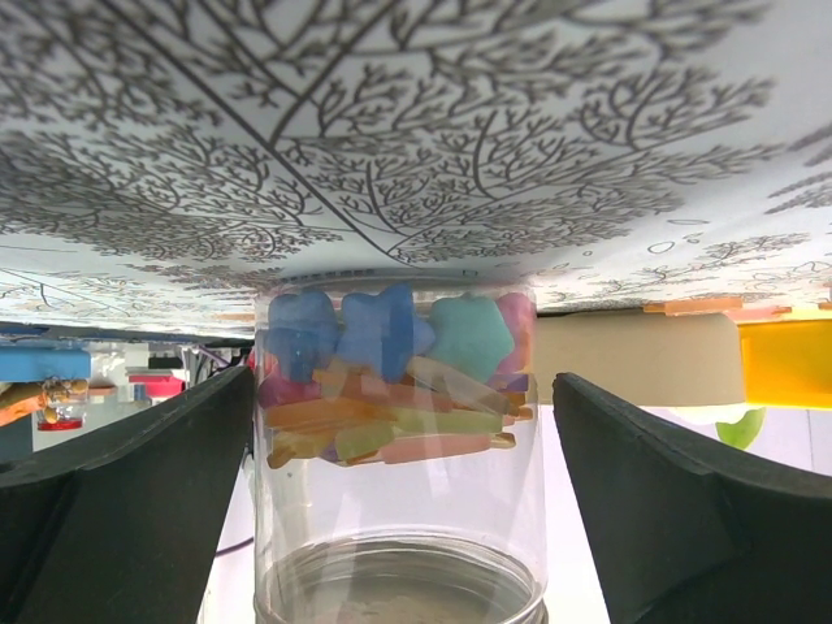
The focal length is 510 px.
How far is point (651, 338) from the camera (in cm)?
22.6
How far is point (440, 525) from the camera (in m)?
0.127
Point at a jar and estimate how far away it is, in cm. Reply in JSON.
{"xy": [399, 458], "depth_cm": 12.3}
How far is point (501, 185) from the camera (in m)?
0.063
